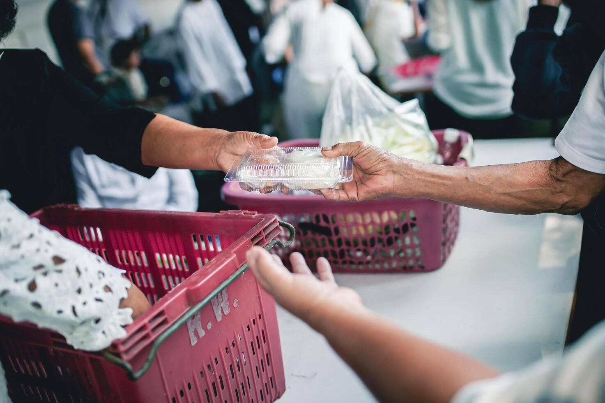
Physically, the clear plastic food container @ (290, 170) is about 18.1 cm in length.
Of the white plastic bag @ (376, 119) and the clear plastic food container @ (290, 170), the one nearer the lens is the clear plastic food container.
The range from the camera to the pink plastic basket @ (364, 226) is 94.8 cm.
